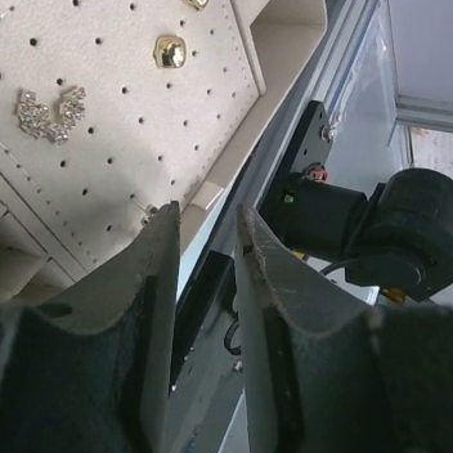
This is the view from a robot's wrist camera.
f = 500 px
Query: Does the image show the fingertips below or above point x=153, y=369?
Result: above
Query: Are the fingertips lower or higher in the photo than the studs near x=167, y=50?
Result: lower
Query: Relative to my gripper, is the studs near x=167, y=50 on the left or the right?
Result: left
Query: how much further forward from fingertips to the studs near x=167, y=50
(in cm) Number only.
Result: 3.9
